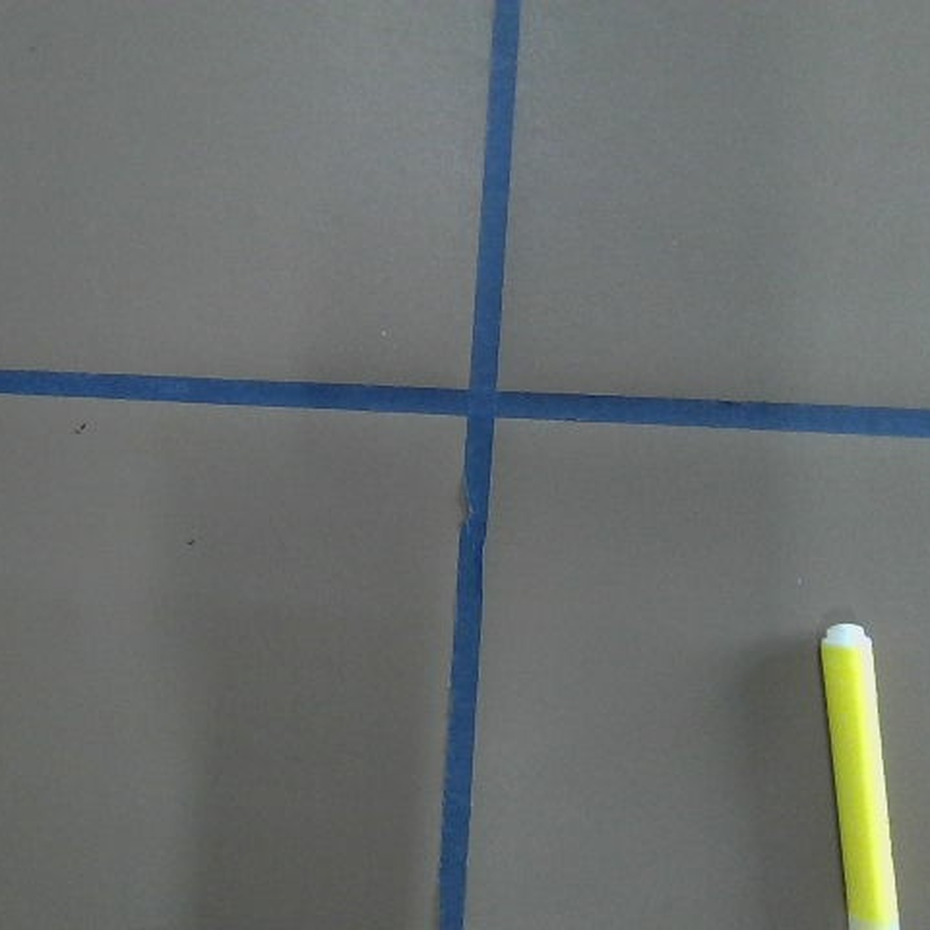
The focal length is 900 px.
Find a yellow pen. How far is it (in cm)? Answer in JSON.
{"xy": [847, 644], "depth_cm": 30.9}
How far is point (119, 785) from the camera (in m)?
0.352
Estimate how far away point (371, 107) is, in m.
0.355
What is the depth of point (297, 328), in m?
0.354
